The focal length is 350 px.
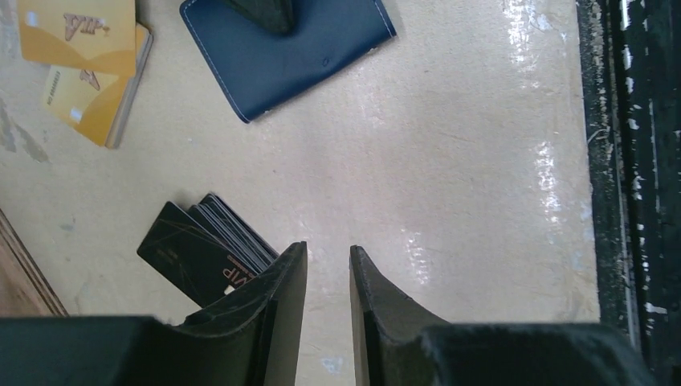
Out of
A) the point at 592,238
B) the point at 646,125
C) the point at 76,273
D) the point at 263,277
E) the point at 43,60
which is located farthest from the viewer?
the point at 76,273

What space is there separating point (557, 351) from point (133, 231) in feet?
0.951

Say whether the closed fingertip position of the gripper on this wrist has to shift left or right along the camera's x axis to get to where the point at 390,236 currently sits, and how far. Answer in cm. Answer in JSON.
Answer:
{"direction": "right", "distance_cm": 3.7}

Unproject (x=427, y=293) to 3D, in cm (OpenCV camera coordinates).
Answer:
(5.4, 6.5, 22.8)

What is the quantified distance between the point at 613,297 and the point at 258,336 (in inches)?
9.13

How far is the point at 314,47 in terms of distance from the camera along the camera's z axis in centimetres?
19.3

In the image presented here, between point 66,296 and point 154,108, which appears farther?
point 66,296

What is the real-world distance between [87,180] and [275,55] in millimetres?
178

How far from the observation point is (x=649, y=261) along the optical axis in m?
0.195

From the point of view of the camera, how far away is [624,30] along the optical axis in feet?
0.568

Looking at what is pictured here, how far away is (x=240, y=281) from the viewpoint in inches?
9.38

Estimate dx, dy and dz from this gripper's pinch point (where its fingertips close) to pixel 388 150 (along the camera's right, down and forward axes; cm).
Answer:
(3.4, -5.2, 6.3)

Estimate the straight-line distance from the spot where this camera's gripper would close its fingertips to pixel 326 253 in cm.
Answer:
8.8

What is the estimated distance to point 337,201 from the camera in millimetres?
224

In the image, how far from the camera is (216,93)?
0.728 feet

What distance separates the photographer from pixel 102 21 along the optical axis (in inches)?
8.37

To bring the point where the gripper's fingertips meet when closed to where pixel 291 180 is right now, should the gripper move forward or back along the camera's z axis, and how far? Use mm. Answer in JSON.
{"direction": "forward", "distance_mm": 78}

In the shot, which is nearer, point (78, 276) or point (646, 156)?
point (646, 156)

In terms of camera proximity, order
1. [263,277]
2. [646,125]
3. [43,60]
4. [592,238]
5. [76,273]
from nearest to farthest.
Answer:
1. [263,277]
2. [646,125]
3. [592,238]
4. [43,60]
5. [76,273]

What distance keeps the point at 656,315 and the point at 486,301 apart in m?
0.095

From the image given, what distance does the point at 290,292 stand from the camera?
0.096 m

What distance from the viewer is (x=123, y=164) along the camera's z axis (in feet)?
0.810

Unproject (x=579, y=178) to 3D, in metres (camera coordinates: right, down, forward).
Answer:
(0.133, -0.010, 0.195)

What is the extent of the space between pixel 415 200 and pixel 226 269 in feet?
0.450

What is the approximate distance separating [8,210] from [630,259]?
44.5 cm

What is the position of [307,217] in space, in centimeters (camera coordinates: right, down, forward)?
(-2.5, 1.4, 23.1)

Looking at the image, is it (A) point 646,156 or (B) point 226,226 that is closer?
(A) point 646,156
